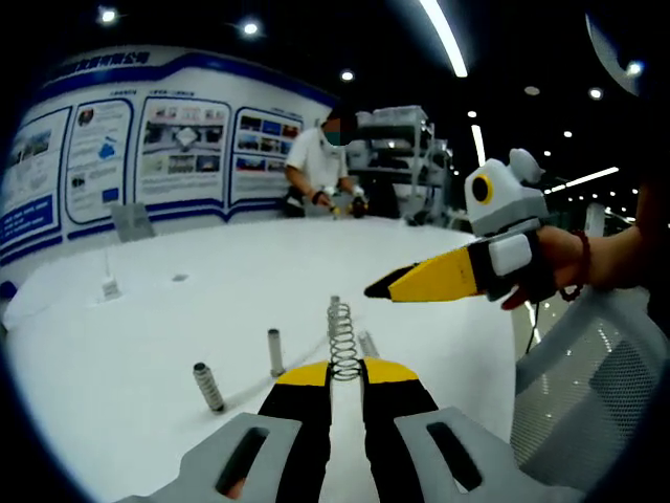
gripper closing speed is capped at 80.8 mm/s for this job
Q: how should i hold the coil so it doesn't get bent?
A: grip it gently, without squashing it
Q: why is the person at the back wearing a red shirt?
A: the shirt is actually white
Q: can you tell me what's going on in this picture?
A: a gripper with yellow and black jaws holds a metal spring over a white table, with another hand-held gripper on the right and someone in a white shirt working in the background.
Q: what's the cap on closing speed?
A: 80.8 mm/s
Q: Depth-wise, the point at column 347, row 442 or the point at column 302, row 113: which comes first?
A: point at column 347, row 442
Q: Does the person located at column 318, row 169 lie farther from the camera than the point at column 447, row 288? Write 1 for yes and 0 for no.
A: 1
